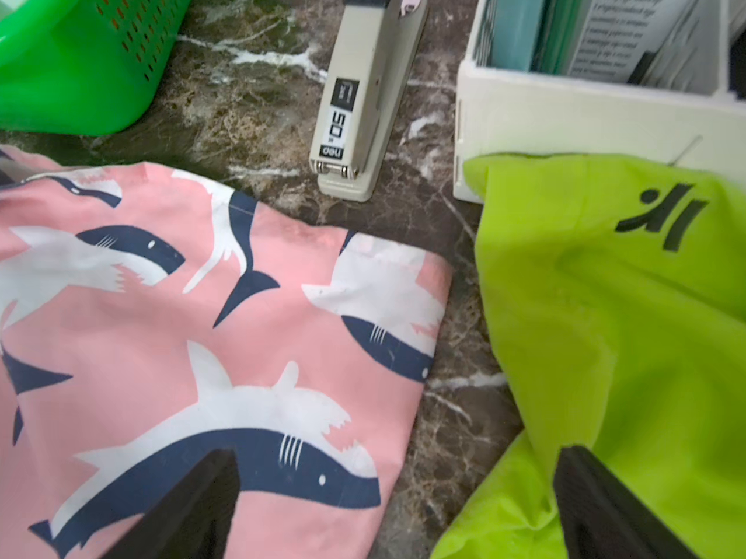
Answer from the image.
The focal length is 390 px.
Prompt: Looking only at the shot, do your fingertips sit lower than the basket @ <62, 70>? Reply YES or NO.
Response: YES

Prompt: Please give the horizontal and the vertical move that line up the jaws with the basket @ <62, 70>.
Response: left: 17 cm / up: 7 cm

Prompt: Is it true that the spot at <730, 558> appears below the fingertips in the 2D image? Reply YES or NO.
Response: YES

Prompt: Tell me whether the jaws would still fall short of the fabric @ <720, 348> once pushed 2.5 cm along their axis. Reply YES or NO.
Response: YES

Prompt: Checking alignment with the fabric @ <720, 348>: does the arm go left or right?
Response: right

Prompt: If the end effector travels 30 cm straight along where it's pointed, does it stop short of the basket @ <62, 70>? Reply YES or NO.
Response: NO

